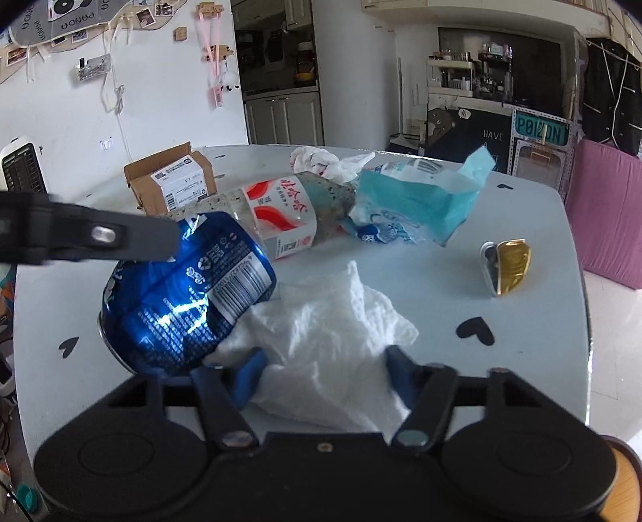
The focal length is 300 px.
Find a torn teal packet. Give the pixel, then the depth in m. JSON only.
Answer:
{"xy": [417, 197], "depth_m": 0.146}

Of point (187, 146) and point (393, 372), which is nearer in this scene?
point (393, 372)

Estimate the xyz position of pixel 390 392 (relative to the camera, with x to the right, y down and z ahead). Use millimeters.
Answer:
(24, 44, 110)

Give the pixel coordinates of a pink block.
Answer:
(610, 224)

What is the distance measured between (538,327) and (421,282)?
0.096m

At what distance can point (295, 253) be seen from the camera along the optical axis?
26.9 cm

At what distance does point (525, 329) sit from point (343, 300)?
0.133 m

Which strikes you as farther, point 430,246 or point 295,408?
point 430,246

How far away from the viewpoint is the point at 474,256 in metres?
0.243

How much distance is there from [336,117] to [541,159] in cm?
147.9

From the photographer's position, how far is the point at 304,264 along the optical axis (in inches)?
10.01

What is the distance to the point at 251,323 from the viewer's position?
0.143 metres

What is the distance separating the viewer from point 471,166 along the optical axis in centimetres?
15.9

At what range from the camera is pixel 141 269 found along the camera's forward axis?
133mm

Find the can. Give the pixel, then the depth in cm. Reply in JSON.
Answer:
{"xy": [188, 289], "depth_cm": 14.6}

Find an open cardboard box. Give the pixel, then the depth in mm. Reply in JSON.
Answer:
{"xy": [173, 180], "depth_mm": 380}

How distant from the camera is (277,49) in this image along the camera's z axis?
2357 millimetres

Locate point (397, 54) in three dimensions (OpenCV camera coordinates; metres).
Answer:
(0.544, -1.780, 1.844)

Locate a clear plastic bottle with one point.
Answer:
(289, 209)

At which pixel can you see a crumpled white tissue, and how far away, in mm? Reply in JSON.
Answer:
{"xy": [332, 309], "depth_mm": 129}

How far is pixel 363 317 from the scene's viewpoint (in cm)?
12.8

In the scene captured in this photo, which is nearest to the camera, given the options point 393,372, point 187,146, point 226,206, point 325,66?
point 393,372

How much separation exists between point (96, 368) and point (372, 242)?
259mm
